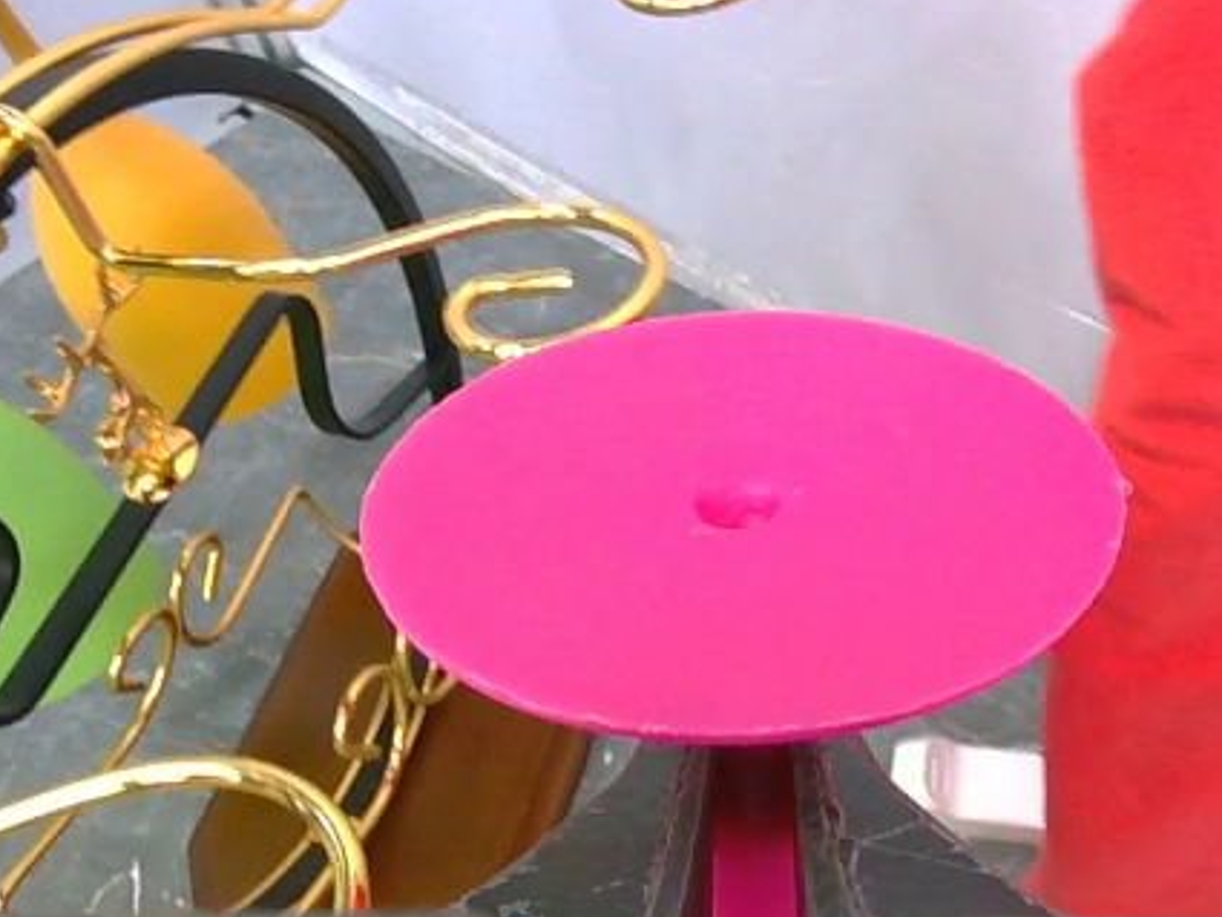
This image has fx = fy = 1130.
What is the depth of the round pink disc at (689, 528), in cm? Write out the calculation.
True span ~ 7.3 cm
Edges: (360, 528), (1119, 528)
Apparent span = 1119 - 360 = 759 px
Distance from the camera = focal length * true span / apparent span = 1130 * 7.3 / 759 = 10.9 cm
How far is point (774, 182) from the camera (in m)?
0.502
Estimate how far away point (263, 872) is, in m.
0.411
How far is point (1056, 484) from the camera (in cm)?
11.2
